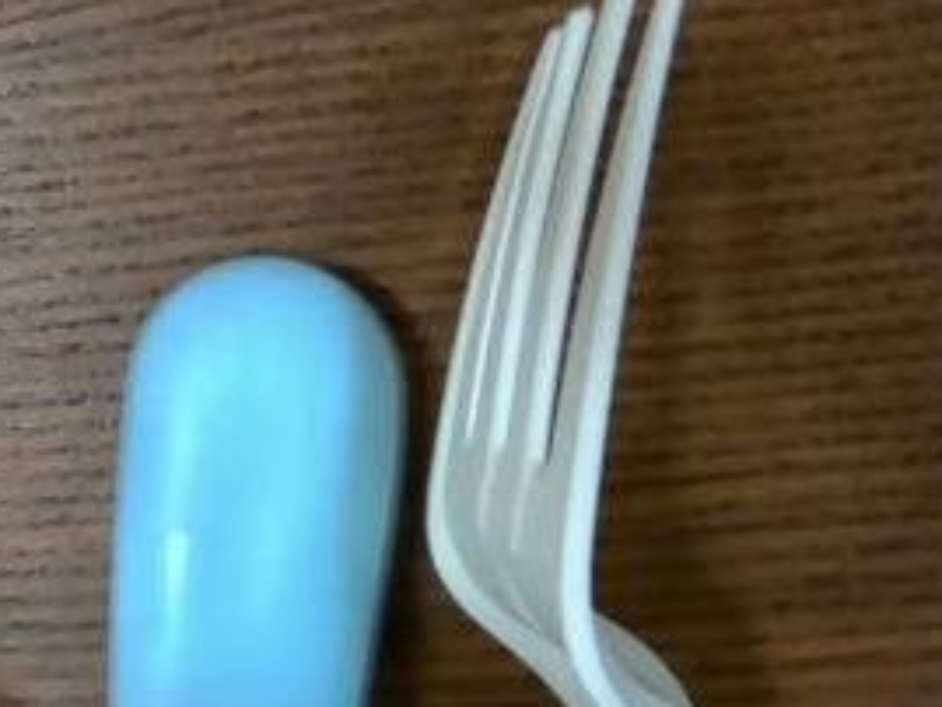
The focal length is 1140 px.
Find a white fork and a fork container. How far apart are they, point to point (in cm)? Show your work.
White fork: pixel (513, 495), depth ≈ 9.3 cm
Fork container: pixel (264, 414), depth ≈ 8.5 cm
Offset across the image ≈ 2.1 cm
Depth offset = 9.3 - 8.5 = 0.8 cm
Straight-line distance = √(offset across the image² + depth offset²) = √(2.1² + 0.8²) = 2.2 cm
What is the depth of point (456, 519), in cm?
9.4
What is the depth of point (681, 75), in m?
0.090
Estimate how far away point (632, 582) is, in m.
0.096
